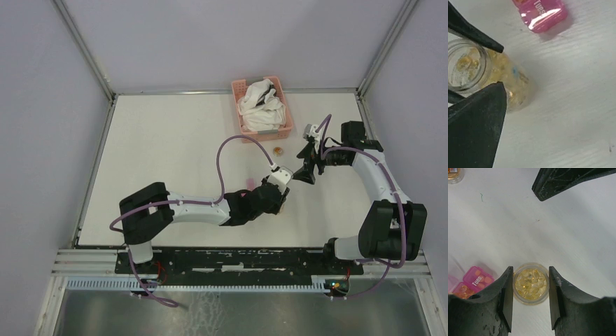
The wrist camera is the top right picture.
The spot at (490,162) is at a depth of 139 mm.
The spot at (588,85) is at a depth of 296 mm.
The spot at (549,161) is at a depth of 301 mm.
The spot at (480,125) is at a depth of 126 mm.
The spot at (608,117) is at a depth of 287 mm.
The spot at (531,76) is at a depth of 315 mm.
